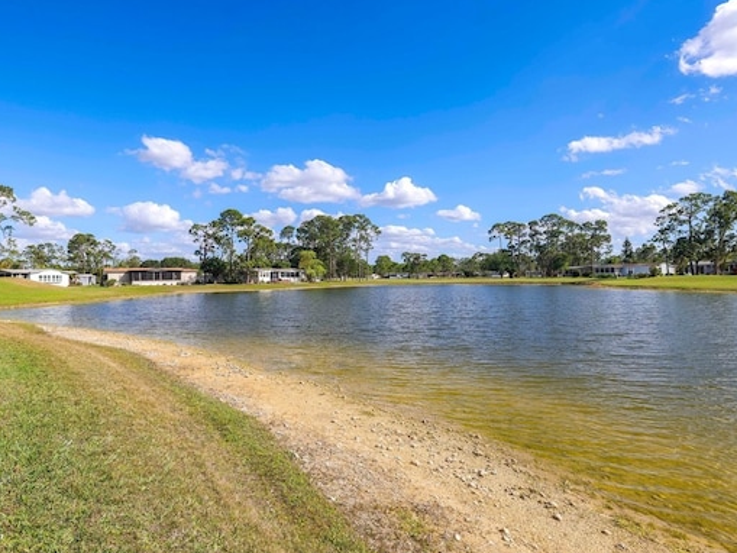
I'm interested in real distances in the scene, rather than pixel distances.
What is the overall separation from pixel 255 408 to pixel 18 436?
5342mm

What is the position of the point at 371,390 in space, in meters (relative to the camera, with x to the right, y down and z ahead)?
(0.04, 3.76, 13.82)

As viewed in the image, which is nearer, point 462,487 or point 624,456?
point 462,487

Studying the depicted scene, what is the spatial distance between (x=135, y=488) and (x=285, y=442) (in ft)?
11.7

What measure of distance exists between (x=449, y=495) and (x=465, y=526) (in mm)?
872

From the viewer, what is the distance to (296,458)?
7.42 m

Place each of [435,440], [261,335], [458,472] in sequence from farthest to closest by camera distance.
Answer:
1. [261,335]
2. [435,440]
3. [458,472]

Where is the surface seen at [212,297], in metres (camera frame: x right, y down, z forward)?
(-25.83, 3.58, 67.14)

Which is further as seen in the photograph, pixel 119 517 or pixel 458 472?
pixel 458 472

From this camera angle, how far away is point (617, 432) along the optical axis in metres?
10.3

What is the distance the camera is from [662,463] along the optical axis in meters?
8.64

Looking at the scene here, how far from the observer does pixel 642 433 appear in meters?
10.2

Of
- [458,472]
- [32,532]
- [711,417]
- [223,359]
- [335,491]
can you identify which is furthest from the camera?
[223,359]

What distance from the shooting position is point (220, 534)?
14.7ft

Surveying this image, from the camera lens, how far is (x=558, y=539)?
19.2 feet

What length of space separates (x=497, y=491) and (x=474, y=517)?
1129 mm

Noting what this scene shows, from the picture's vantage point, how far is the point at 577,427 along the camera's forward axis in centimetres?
1055

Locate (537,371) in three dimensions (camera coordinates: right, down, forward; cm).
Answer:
(637, 366, 1663)

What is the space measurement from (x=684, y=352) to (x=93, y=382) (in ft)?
76.1

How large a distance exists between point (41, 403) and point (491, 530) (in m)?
8.25

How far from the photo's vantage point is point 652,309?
40.4m

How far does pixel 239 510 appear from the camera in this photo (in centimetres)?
506

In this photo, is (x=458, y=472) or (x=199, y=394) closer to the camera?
(x=458, y=472)
